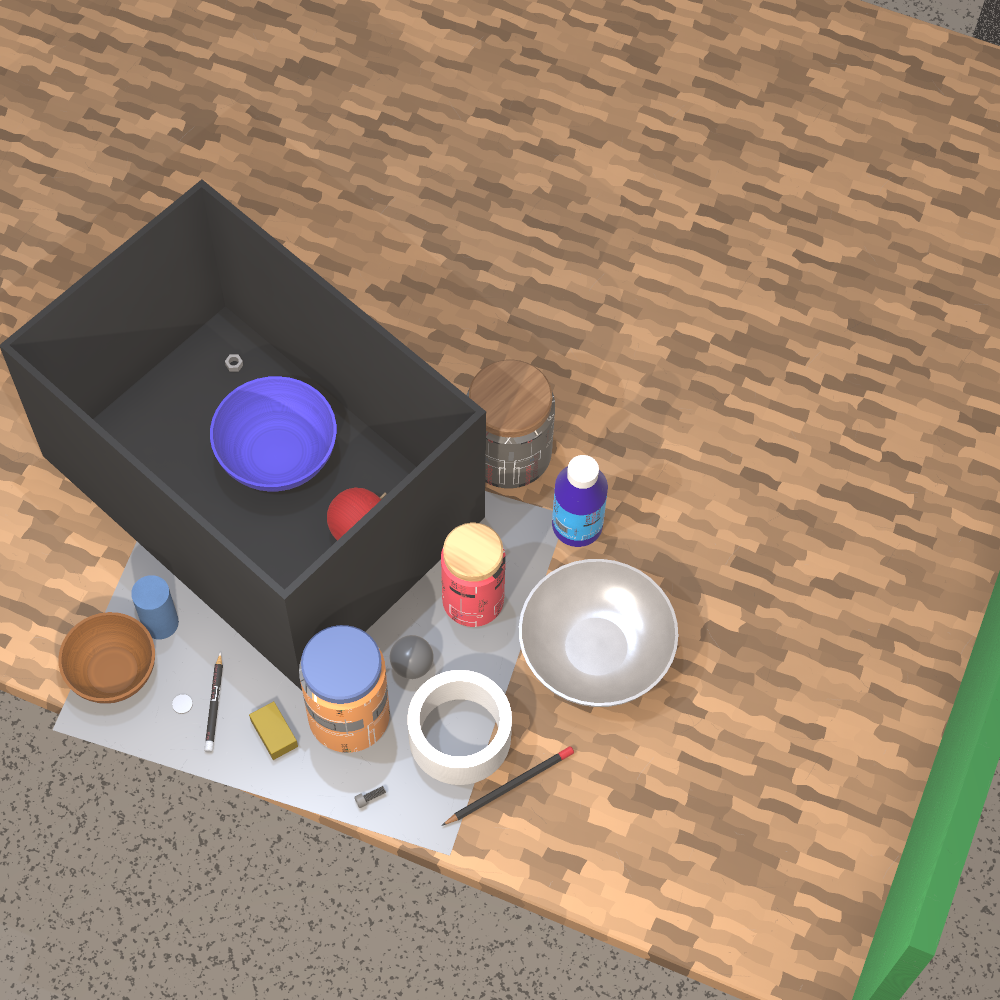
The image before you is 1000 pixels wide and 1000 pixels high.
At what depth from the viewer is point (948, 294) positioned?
2.216 m

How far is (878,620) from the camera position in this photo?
2.041 m

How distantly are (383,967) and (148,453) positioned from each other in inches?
39.31

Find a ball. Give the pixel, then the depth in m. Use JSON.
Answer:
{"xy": [411, 657], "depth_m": 1.972}

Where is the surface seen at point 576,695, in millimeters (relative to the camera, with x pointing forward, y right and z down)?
(1983, 74, 189)

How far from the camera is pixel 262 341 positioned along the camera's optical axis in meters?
2.174

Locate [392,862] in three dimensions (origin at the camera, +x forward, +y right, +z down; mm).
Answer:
(2874, -151, 508)

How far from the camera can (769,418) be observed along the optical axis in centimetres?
214.4

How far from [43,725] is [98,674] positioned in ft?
3.306

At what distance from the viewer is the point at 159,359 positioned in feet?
7.077

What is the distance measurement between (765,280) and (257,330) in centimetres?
55.0

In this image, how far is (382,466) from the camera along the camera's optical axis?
83.02 inches

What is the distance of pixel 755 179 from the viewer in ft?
7.484

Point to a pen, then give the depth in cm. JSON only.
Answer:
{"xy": [213, 705], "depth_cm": 198.3}

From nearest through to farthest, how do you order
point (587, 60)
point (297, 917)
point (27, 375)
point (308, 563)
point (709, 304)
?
point (27, 375), point (308, 563), point (709, 304), point (587, 60), point (297, 917)

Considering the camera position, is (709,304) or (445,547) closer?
(445,547)

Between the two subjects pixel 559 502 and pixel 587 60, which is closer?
pixel 559 502

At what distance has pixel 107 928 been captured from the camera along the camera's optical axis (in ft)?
9.274

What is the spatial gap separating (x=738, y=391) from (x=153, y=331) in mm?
612
